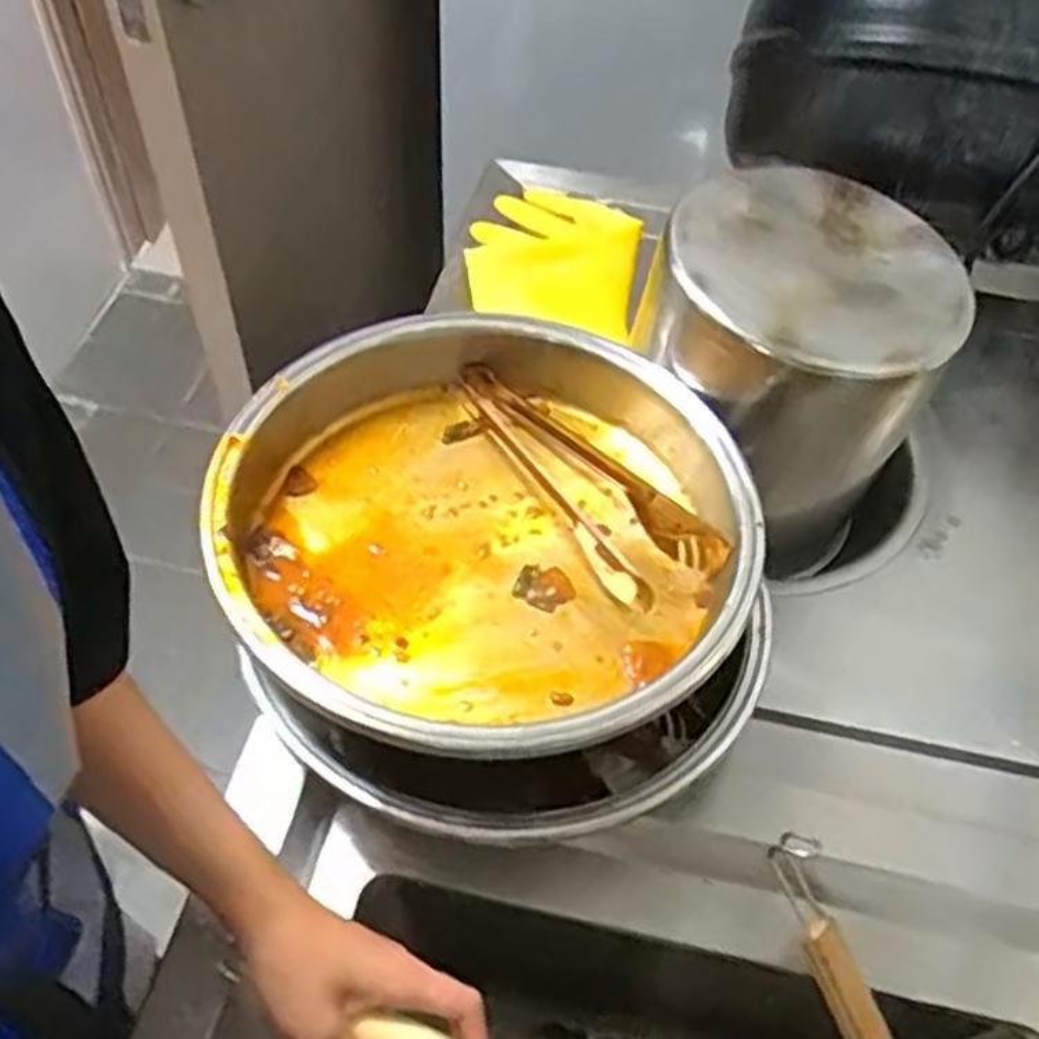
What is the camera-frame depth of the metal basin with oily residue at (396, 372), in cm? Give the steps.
Edge pixels: (199, 535), (766, 538)
Physical size across the line of sight ≈ 35.0 cm
Size in the image = √((766 - 199)² + (538 - 535)²) = 567 px
Focal length ≈ 990 px
Distance from the camera = focal length × physical size / size in the image = 990 × 35.0 / 567 = 61.1 cm
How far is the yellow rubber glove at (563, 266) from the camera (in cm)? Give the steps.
Edge pixels: (464, 249), (631, 285)
Physical size across the line of sight ≈ 14.7 cm
Size in the image = √((631 - 464)² + (285 - 249)²) = 171 px
Distance from the camera = focal length × physical size / size in the image = 990 × 14.7 / 171 = 85.1 cm
